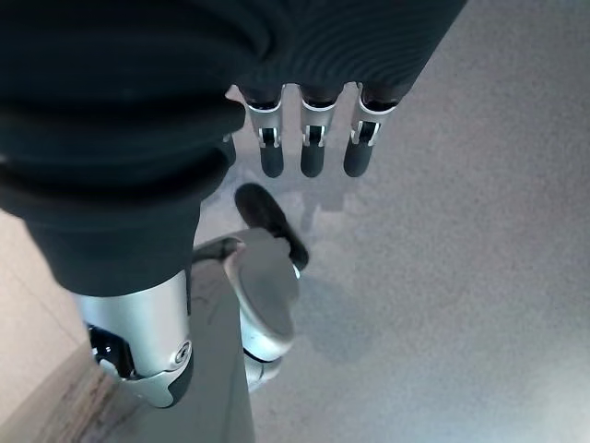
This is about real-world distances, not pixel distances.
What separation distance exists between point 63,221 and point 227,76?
0.047 meters

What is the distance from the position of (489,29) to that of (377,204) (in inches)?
13.58

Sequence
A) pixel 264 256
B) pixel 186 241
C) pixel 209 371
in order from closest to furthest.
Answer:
pixel 186 241 → pixel 209 371 → pixel 264 256

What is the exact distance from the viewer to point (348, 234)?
1.834 ft

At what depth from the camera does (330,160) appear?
1.806 ft

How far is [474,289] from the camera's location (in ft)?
1.764

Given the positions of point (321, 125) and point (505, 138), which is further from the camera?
point (505, 138)

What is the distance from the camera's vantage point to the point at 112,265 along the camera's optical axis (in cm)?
7.6

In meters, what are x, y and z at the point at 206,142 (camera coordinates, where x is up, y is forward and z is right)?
(0.022, 0.070, -0.018)

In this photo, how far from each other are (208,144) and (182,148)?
11 millimetres

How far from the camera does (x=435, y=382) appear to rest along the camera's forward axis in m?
0.562

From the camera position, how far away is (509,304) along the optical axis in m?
0.531

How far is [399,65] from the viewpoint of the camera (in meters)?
0.087

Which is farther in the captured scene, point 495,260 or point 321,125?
point 495,260

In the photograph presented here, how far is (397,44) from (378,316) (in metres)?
0.556

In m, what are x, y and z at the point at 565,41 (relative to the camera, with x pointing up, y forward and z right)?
(0.325, 0.478, 0.481)

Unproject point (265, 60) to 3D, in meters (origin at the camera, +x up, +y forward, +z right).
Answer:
(0.042, 0.071, -0.004)

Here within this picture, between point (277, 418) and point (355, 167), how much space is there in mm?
604

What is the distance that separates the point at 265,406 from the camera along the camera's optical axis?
0.617 metres

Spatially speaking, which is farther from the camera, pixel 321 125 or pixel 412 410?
pixel 412 410

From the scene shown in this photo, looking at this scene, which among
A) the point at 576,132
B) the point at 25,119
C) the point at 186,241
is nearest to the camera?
the point at 25,119

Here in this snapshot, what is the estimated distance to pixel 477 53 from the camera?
1.635 feet

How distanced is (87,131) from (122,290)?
0.151 feet
